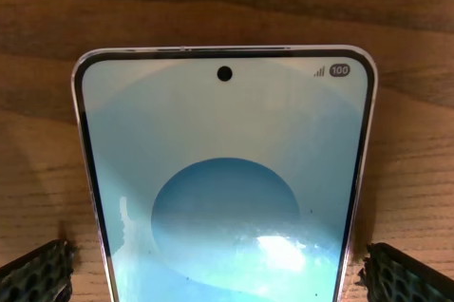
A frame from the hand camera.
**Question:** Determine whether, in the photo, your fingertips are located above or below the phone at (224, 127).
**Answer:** below

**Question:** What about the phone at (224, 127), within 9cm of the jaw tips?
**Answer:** yes

